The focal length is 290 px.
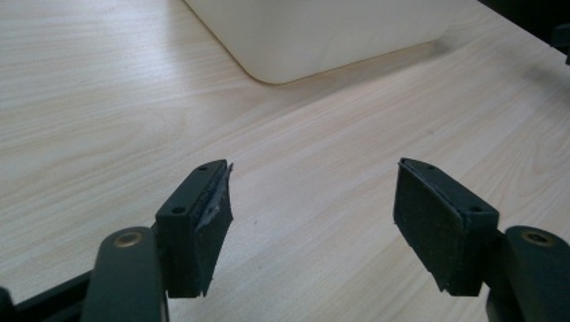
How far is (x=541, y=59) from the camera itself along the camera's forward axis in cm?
41.2

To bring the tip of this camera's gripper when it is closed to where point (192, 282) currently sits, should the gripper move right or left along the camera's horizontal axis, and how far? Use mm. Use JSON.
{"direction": "left", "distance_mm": 33}

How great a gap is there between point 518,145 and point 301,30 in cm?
23.1

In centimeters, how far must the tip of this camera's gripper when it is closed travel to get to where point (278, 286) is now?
6.5

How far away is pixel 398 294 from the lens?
0.509 feet

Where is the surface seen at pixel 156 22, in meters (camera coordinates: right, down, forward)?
(-0.107, -0.117, 0.244)

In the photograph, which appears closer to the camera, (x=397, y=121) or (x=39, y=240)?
(x=39, y=240)

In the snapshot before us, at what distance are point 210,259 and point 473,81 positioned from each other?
1.163 ft

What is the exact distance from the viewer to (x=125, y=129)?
0.17 meters

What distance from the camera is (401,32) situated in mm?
278

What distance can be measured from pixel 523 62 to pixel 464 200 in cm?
44.6

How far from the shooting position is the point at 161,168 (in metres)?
0.17

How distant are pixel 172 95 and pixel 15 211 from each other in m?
0.11

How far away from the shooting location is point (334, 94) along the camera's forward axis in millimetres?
244

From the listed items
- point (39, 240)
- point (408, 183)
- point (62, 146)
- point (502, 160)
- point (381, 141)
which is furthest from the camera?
point (502, 160)

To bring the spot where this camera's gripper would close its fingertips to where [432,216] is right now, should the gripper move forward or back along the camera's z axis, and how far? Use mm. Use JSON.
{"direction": "back", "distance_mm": 34}

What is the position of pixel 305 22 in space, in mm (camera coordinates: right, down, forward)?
(14, -89, 187)

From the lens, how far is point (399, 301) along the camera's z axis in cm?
15.3

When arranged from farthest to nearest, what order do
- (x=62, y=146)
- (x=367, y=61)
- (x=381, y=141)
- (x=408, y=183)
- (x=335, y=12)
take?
(x=367, y=61), (x=381, y=141), (x=335, y=12), (x=62, y=146), (x=408, y=183)

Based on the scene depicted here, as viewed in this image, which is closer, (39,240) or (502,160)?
(39,240)

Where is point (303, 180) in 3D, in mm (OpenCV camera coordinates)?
(12, 13, 184)

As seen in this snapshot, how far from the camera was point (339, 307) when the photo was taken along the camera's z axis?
5.66 inches

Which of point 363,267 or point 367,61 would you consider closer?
point 363,267

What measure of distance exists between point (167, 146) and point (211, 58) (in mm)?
95

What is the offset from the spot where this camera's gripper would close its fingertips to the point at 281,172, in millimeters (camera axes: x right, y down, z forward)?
(-12, 1, 71)

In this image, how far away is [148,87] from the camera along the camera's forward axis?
0.650ft
